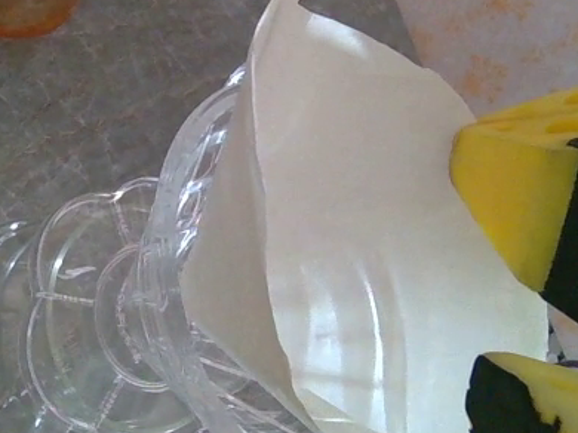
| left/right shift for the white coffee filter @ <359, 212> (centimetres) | right 4 |
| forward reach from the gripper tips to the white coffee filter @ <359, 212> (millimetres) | 55 |
